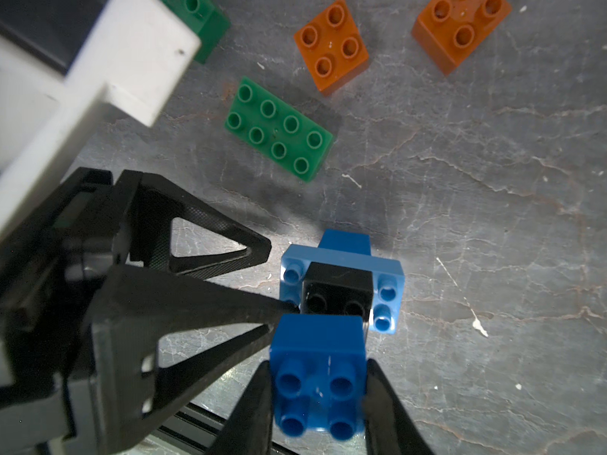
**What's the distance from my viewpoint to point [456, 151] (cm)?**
Roughly 15.3 centimeters.

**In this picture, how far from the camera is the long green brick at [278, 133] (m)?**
Approximately 0.157 meters.

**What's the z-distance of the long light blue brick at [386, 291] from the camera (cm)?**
The depth is 12.6 centimeters.

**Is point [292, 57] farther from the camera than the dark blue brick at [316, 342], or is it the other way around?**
It would be point [292, 57].

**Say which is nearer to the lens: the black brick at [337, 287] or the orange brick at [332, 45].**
The nearer one is the black brick.

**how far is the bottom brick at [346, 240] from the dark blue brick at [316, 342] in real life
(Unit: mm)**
Straight line: 89 millimeters.

